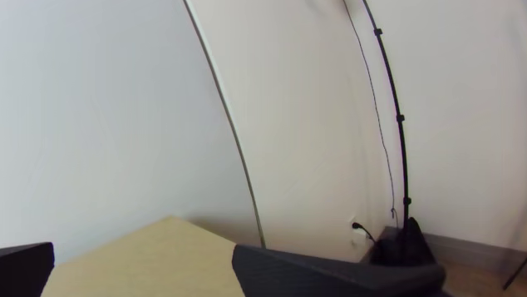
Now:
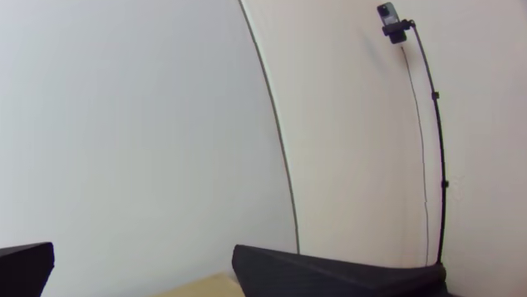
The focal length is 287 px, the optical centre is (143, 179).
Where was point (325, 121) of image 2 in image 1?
[265, 68]
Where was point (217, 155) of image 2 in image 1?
[151, 104]
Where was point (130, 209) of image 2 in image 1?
[66, 165]
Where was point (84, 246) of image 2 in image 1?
[24, 209]
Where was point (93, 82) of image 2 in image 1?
[22, 46]
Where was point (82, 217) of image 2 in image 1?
[19, 179]
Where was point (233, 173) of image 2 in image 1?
[170, 121]
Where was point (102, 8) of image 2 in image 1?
out of view
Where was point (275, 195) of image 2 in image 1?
[219, 141]
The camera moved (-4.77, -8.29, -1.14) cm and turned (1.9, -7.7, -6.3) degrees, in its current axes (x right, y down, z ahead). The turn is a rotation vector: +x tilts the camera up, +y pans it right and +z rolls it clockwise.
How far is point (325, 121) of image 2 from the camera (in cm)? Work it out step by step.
Same point in image 1: (265, 68)
Lens distortion: too large to triangulate
Estimated depth ≈ 69.4 cm
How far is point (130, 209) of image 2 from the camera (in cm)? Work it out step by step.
Same point in image 1: (66, 165)
Lens distortion: small
Without the rotation = (66, 165) rotated by (-1.9, 7.7, 6.3) degrees = (108, 169)
Parallax in y = 169 − 209 = -40 px
Pixels from centre = 169 − 179 = -10 px
Depth = (focal length × move down − pixels from centre × move ahead) / parallax = (287 × (-8.29) − (-10) × (-1.14)) / (-40) = (-2379.23 − 11.4) / (-40) = -2390.63 / (-40) = 59.8 cm
